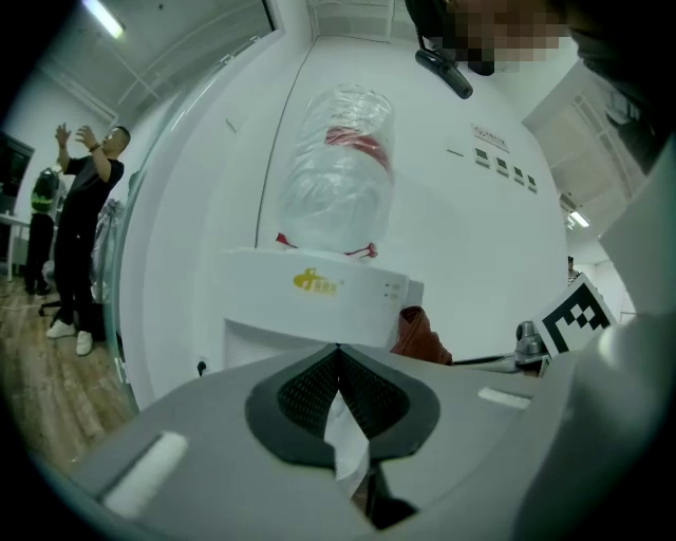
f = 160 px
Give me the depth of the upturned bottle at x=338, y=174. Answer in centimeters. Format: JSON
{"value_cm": 24.2}
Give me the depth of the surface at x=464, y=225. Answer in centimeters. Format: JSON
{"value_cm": 47.4}
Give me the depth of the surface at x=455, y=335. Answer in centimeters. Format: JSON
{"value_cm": 44.5}
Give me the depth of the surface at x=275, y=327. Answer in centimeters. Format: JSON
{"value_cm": 18.9}
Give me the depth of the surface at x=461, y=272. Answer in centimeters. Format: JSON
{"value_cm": 46.2}
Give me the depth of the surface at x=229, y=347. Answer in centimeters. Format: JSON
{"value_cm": 20.0}
